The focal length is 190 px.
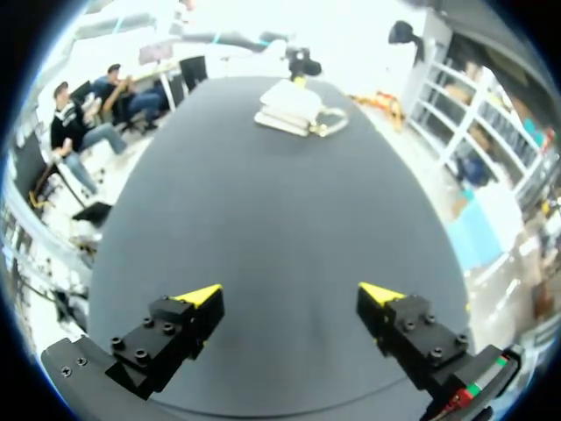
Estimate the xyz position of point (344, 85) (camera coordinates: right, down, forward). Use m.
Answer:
(0.858, -2.097, 2.304)

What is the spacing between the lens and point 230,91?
0.580 m

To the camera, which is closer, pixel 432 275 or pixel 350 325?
pixel 350 325

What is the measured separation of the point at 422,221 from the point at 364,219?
0.153 metres

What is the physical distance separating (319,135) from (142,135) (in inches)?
98.94

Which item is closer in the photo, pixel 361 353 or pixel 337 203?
pixel 361 353

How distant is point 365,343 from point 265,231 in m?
0.208

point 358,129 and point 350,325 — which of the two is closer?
point 350,325

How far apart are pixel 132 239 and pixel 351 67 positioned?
3.146 meters

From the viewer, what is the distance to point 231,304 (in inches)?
7.80

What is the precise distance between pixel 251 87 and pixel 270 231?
0.685m

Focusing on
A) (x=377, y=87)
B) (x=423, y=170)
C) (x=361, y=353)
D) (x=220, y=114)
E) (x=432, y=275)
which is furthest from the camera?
(x=377, y=87)

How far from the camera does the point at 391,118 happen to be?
2.658 meters

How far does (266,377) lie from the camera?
0.501 ft

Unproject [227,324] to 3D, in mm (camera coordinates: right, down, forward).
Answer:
(-72, 122, 184)

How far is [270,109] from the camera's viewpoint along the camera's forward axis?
380 mm

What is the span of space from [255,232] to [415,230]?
0.291 m

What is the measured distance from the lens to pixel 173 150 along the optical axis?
343 millimetres

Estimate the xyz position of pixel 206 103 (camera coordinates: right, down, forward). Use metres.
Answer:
(-0.284, -0.396, 0.504)

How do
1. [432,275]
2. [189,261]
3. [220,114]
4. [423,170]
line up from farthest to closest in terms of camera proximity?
[423,170] → [220,114] → [432,275] → [189,261]

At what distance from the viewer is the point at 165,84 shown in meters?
1.474

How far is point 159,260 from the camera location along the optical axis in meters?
0.211

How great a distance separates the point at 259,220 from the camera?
0.885 feet
